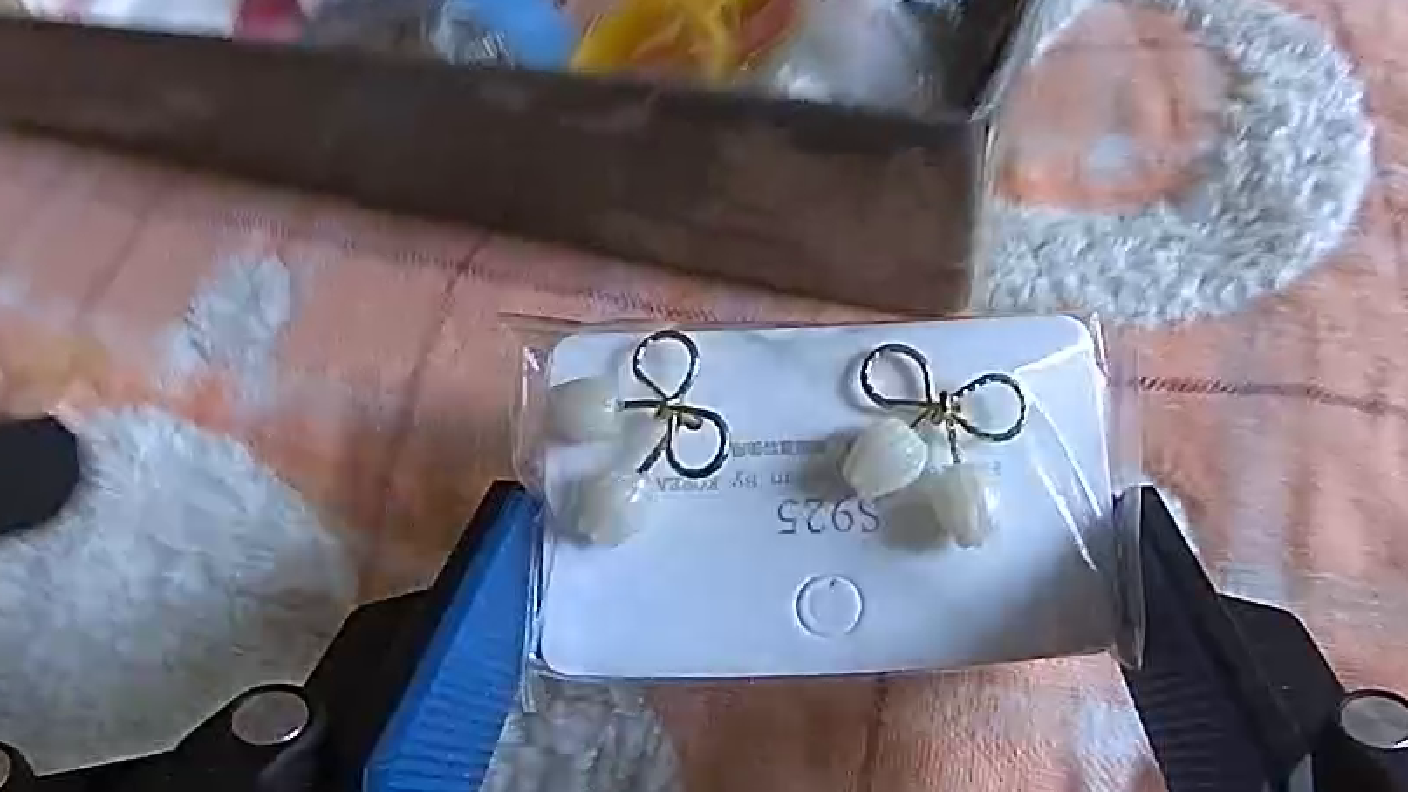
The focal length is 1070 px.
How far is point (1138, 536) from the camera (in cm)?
10.2
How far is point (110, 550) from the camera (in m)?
0.14
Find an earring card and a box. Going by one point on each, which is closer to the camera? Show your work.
Earring card: pixel (759, 569), depth ≈ 11.0 cm
Box: pixel (817, 199), depth ≈ 14.8 cm
Comparison: 11.0 < 14.8
Closer: earring card
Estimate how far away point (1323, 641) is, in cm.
11.7
